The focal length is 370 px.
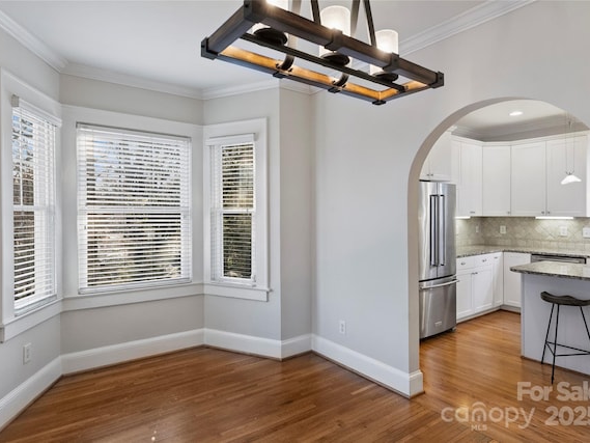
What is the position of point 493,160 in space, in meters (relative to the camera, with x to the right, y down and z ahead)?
(3.05, -0.94, 5.65)

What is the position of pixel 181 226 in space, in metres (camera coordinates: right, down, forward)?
(-1.23, 0.06, 3.96)

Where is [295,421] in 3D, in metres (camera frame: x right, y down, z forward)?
(0.00, 1.41, 2.58)

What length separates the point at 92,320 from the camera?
11.4 ft

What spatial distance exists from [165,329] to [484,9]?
3.91 metres

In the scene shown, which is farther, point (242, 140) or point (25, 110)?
point (242, 140)

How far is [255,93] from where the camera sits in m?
3.79

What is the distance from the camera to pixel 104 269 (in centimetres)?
354

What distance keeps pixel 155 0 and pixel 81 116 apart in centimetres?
154

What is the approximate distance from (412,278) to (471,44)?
1.75 metres

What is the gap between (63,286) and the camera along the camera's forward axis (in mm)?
3307

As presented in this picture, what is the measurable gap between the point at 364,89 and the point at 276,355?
9.08 ft

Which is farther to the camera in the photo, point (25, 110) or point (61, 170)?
point (61, 170)

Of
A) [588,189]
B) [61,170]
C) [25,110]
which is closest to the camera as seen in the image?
[25,110]

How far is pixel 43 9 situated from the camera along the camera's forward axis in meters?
2.46

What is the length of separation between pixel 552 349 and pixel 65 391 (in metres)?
4.44

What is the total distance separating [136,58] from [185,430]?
3018 millimetres

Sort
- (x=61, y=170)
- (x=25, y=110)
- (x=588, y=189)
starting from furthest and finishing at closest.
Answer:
(x=588, y=189)
(x=61, y=170)
(x=25, y=110)

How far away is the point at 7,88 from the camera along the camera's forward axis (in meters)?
2.57

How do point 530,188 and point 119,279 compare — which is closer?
point 119,279

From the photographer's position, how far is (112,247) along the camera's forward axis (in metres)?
3.58

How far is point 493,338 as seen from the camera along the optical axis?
4322mm

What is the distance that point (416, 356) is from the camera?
9.80ft
